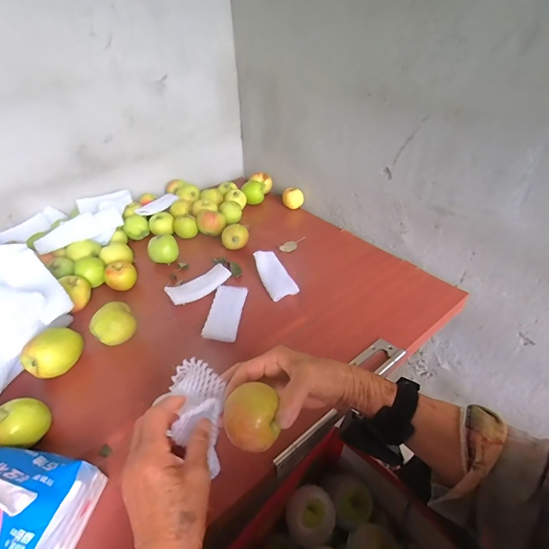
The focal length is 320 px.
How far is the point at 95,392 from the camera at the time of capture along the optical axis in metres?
0.47

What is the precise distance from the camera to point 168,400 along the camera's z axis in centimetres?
31.2

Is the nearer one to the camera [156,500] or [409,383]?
[156,500]

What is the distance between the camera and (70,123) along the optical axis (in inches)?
28.79

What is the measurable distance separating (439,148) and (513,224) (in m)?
0.17

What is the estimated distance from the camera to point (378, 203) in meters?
0.69

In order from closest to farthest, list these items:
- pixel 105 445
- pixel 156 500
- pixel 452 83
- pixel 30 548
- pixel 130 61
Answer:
1. pixel 156 500
2. pixel 30 548
3. pixel 105 445
4. pixel 452 83
5. pixel 130 61

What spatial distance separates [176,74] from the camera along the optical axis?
80.6cm

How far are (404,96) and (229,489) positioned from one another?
0.75 meters

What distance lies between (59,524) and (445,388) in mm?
757

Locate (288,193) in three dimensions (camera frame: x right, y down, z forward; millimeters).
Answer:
(37, -217, 849)

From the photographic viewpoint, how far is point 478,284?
1.916ft

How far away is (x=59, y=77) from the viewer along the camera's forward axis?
0.68m

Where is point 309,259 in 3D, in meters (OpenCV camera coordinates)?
(0.076, -0.033, 0.689)

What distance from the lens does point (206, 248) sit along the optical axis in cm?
73.4

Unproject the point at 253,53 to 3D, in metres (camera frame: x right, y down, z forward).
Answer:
(-0.059, -0.607, 0.878)

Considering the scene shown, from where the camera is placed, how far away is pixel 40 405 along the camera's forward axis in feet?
1.31

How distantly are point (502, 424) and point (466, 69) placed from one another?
538mm

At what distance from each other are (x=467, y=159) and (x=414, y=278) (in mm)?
226

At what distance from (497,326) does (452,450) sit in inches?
15.28

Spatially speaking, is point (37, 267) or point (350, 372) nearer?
point (350, 372)

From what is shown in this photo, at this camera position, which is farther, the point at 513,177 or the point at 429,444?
the point at 513,177

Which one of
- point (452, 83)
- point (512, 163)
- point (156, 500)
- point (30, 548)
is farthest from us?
point (452, 83)
